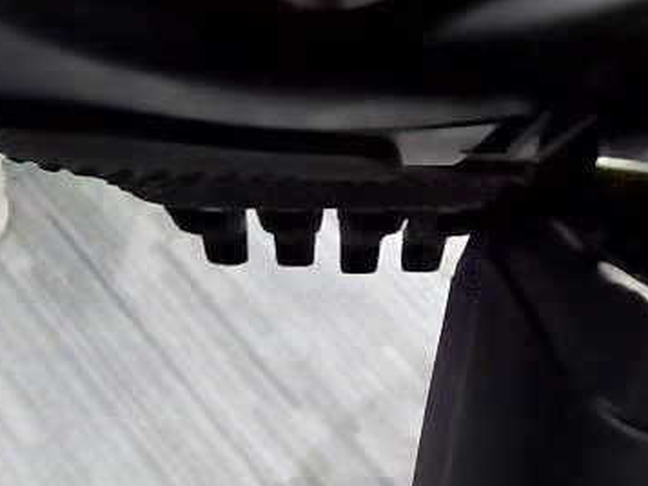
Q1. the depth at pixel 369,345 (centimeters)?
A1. About 109.1 centimeters.

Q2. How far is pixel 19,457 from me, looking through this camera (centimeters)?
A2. Somewhere near 58.8 centimeters.

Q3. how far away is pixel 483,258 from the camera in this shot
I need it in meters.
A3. I'd estimate 0.062 meters.

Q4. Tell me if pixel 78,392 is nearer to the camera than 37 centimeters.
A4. No

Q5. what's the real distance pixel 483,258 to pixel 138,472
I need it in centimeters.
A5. 69.8 centimeters

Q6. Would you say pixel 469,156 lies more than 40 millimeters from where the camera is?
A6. Yes

